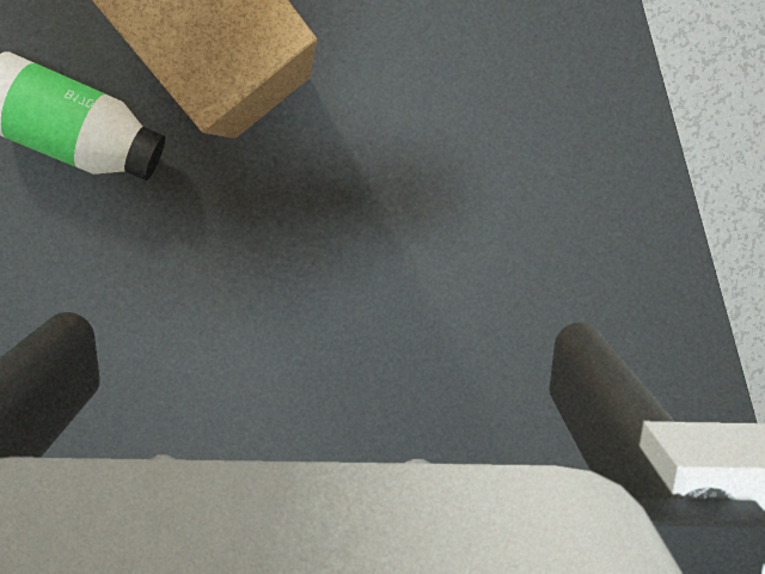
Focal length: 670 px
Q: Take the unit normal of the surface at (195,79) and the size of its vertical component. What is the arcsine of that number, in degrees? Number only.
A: 90
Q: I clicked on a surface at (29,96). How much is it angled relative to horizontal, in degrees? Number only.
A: 16
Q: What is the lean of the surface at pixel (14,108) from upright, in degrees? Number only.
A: 83
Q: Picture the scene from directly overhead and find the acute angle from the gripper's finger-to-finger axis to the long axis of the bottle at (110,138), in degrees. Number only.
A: 23
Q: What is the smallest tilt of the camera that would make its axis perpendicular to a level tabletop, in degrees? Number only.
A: 14
